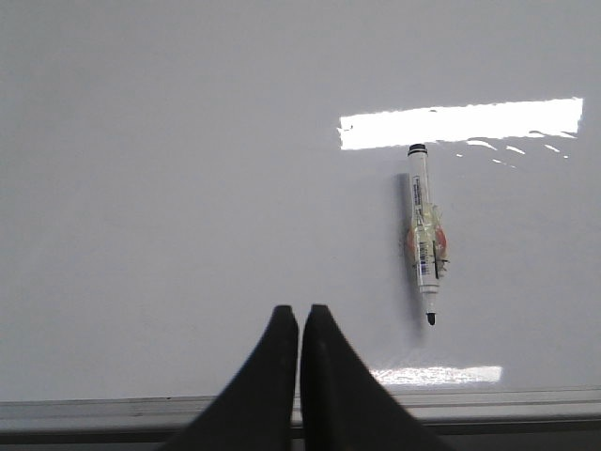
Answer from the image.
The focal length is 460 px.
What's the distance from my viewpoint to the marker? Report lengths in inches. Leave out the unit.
14.0
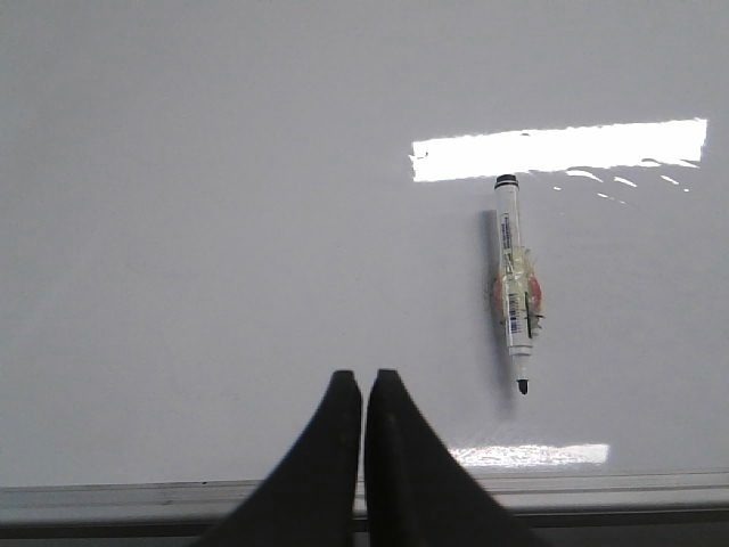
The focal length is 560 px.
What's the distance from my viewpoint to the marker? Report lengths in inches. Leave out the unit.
14.0
